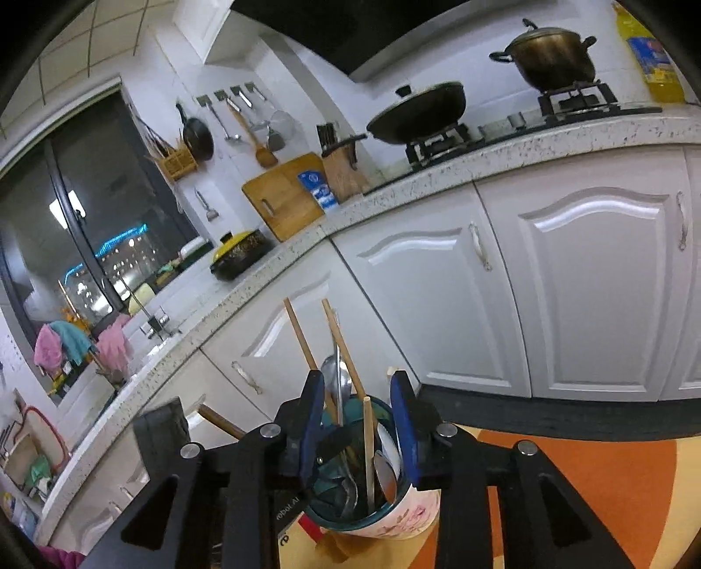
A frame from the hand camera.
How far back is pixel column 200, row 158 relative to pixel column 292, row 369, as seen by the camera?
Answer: Roughly 228 mm.
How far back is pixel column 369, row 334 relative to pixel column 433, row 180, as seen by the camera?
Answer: Roughly 420 mm.
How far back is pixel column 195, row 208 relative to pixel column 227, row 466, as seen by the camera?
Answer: Roughly 909 mm.
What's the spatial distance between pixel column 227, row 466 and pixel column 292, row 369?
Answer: Roughly 629 mm.
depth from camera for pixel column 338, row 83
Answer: Roughly 880 mm.
